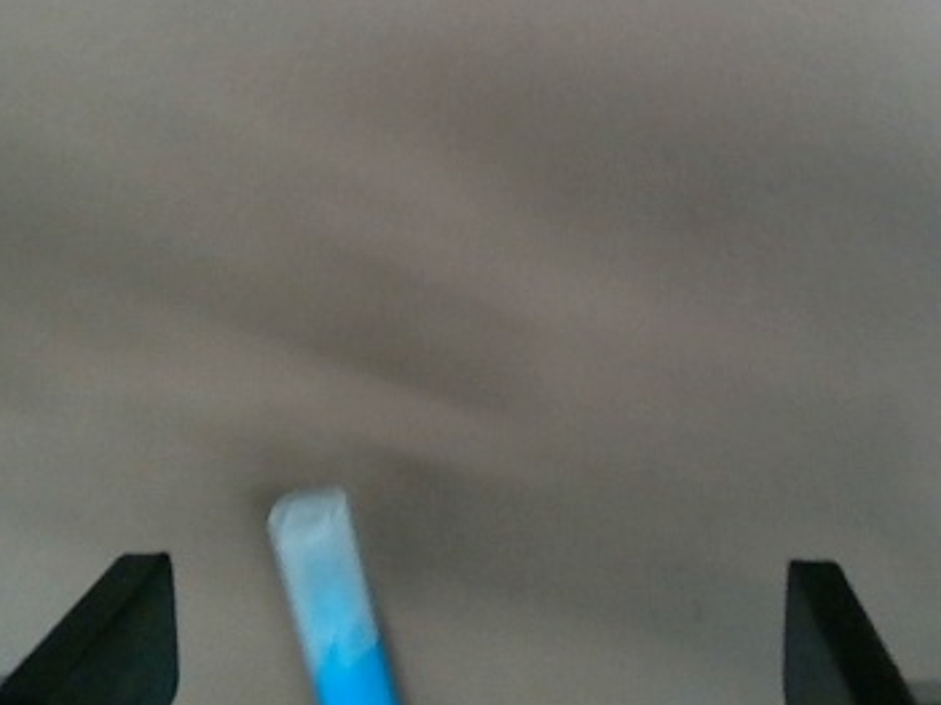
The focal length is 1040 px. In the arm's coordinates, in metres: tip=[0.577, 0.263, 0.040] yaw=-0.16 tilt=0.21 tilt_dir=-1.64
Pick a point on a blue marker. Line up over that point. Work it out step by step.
Blue marker: at (352, 660)
Where the gripper would land: (499, 435)
Offset right in the image: about -0.033 m
Offset up in the image: about -0.049 m
Image right, in the arm's axes = (cos(yaw), sin(yaw)) = (cos(-0.16), sin(-0.16)) = (0.987, -0.159)
Image up, in the arm's axes = (-sin(yaw), cos(yaw)) = (0.159, 0.987)
Move = offset right * image right + offset up * image up = -0.033 * (0.987, -0.159) + (-0.049) * (0.159, 0.987) = (-0.040, -0.043) m
Goal = tip + move = (0.577, 0.263) + (-0.040, -0.043) = (0.537, 0.220) m
Length of the move = sqrt((-0.040)^2 + (-0.043)^2) = 0.059 m
Lined up to begin with (within 0.02 m)? 0.059 >= 0.02, so no
